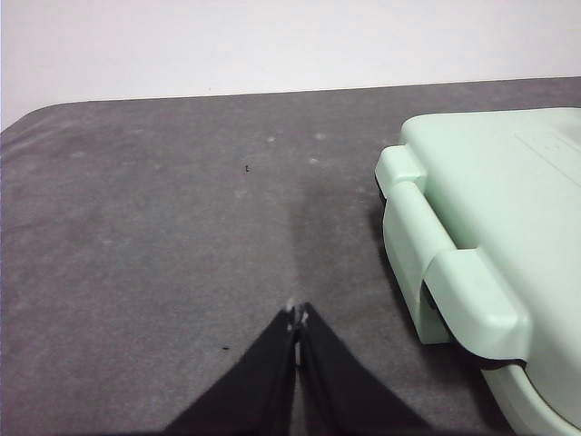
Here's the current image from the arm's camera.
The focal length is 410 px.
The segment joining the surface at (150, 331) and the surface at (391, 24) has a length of 0.590 m.
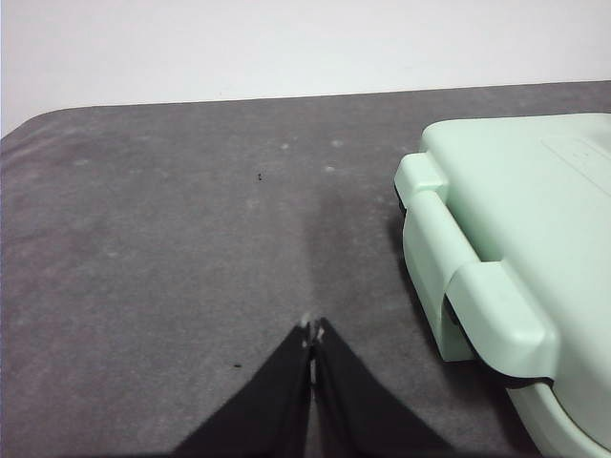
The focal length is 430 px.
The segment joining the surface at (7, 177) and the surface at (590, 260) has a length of 0.535 m.
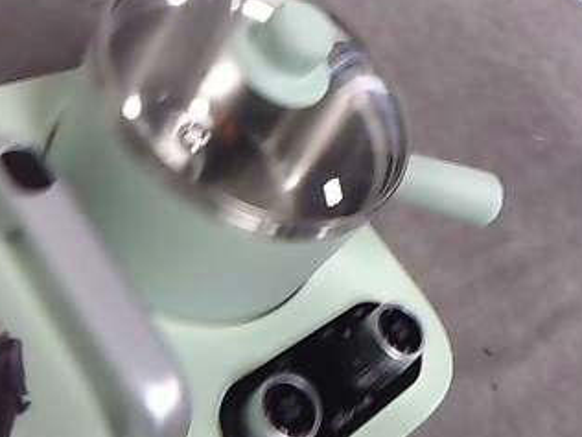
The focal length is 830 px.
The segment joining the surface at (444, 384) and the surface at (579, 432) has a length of 0.160 m.
